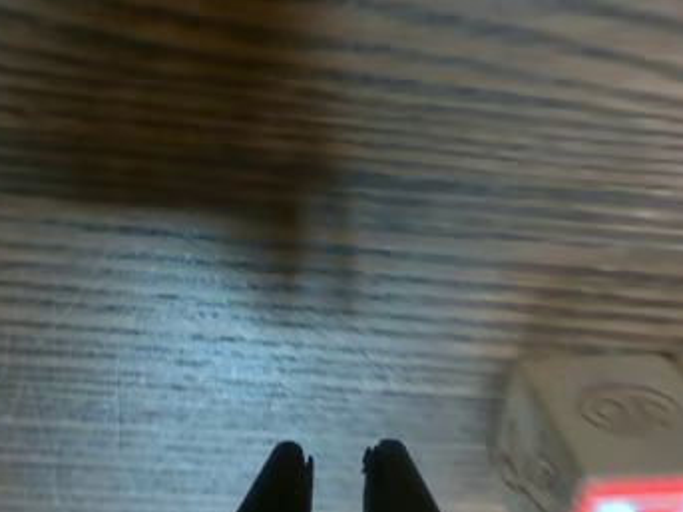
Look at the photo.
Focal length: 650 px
[request] Estimate the distance between the camera and the spot at pixel (564, 431). [meters] Digits only.
[reply] 0.103
[request] From where this photo was taken, how far away is the spot at pixel (106, 265), in meters? Digits only.
[reply] 0.103
[request] How far does the camera sit from the spot at pixel (277, 417), in meters? Digits only.
[reply] 0.120
[request] How far is the spot at pixel (194, 485) located from the spot at pixel (277, 417), in meters? Digits only.
[reply] 0.023
